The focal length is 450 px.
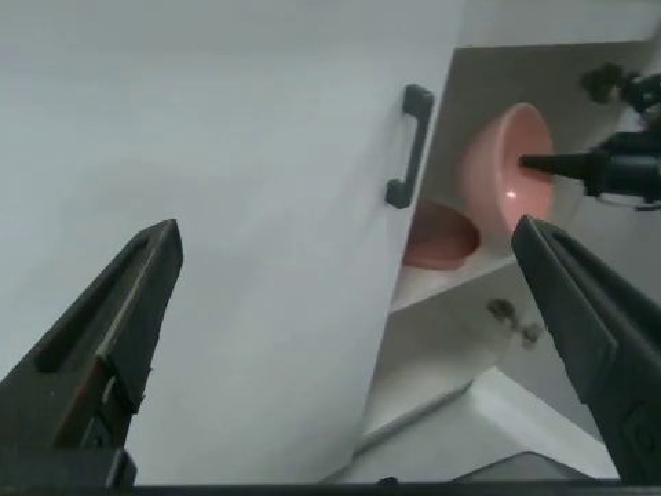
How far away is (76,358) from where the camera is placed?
81mm

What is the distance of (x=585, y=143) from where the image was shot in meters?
0.676

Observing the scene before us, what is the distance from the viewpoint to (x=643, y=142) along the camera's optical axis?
1.608 ft

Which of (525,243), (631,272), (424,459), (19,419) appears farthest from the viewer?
(424,459)

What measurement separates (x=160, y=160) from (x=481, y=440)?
86.4cm

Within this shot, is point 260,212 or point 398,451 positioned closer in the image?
point 260,212

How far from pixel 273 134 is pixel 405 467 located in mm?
729

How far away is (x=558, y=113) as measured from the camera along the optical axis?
2.246ft

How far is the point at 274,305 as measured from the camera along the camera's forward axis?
16.01 inches

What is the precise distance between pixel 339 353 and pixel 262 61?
13.76 inches

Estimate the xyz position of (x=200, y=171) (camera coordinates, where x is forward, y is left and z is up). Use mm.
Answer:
(287, 82, 48)

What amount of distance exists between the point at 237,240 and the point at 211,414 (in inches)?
8.10

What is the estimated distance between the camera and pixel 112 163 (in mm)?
251

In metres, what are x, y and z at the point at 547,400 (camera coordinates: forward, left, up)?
(0.852, -0.399, -0.281)

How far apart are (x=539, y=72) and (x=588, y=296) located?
0.694 m

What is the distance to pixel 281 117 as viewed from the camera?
300 mm

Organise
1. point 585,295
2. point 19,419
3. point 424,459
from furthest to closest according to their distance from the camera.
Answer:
point 424,459 > point 585,295 > point 19,419

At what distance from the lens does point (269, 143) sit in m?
0.306

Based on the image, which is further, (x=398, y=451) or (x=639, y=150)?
(x=398, y=451)

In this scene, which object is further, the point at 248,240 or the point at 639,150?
the point at 639,150

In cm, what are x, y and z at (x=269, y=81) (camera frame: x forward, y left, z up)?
(28.0, 3.8, 10.1)

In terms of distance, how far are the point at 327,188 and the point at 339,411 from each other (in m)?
0.371

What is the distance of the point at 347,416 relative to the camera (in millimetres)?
652
